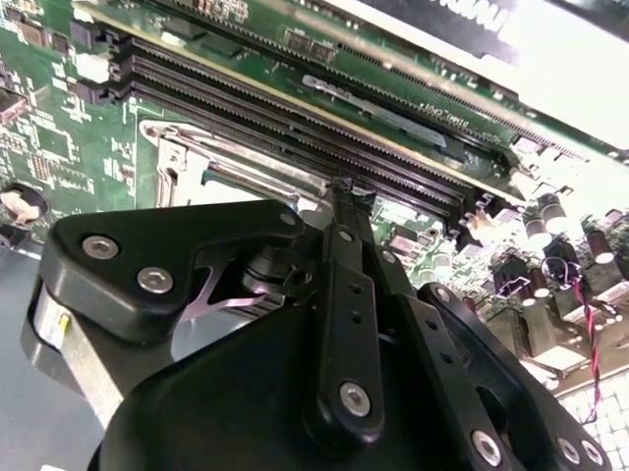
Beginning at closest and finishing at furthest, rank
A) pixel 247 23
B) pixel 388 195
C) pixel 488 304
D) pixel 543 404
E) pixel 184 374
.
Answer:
pixel 184 374
pixel 543 404
pixel 247 23
pixel 388 195
pixel 488 304

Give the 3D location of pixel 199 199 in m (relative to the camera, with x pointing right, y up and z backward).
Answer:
(-0.051, 0.015, -0.174)

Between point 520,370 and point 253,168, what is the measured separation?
116mm

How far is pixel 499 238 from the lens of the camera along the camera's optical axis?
0.541ft

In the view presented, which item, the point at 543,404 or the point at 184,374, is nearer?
the point at 184,374

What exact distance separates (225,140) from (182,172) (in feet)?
0.081

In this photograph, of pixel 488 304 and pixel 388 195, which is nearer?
pixel 388 195

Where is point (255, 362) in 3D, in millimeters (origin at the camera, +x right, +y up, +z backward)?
(-10, -23, -69)

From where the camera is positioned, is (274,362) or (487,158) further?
(487,158)

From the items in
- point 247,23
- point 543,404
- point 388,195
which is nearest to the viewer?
point 543,404

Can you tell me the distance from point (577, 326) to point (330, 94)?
0.150 metres

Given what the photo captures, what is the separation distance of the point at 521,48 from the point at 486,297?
0.162 m

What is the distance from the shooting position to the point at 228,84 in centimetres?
13.9

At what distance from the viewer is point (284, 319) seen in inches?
3.22

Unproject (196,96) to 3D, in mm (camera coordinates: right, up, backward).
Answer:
(-43, 51, -143)

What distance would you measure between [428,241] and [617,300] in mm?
77

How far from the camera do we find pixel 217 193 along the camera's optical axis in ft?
0.549

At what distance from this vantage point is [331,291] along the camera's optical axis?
8.6 centimetres

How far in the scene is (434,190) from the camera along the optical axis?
14.8 centimetres

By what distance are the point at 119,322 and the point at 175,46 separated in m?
0.070

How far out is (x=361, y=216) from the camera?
0.141 m

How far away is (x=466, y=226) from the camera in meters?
0.149

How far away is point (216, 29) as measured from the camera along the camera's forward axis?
120 millimetres
